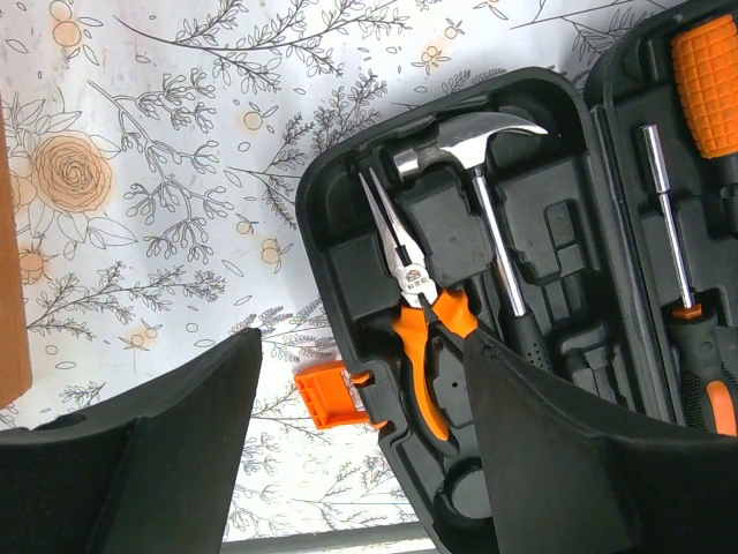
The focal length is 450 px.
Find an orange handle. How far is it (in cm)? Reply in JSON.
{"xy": [411, 326], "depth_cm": 22.9}
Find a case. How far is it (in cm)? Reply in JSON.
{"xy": [572, 189], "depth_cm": 21.5}
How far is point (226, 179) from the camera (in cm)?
23.1
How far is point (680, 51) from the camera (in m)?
0.210
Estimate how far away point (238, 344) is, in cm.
12.6
